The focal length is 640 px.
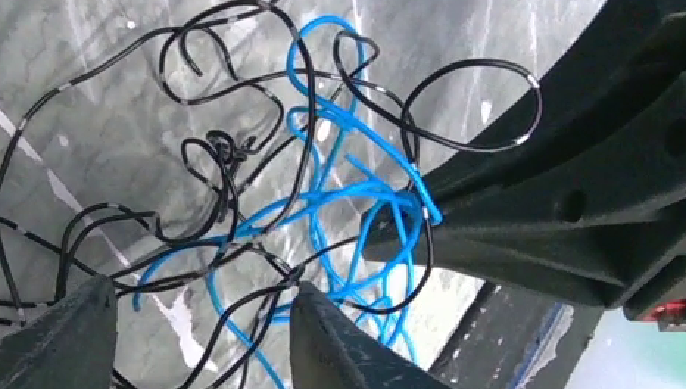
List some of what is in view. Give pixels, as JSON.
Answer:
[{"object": "cables", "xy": [298, 199]}]

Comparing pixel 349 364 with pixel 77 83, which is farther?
pixel 77 83

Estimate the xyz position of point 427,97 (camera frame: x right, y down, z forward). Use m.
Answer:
(0.033, -0.039, 0.270)

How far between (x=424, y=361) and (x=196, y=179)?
157mm

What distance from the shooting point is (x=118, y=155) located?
0.543ft

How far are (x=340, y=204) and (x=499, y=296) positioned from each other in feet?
0.451

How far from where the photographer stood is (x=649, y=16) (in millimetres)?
150

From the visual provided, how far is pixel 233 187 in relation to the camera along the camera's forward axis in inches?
7.67

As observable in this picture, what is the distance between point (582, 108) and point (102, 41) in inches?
4.81

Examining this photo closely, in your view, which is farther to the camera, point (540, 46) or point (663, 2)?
point (540, 46)

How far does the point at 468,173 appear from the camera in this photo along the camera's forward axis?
0.195 metres

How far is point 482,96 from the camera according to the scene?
0.302 metres

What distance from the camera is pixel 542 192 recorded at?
17.5 cm

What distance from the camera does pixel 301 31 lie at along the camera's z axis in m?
0.210

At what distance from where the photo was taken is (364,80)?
0.234 metres

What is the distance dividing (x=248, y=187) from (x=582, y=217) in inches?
3.76

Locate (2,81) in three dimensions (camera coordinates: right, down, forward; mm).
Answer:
(-81, -27, 140)
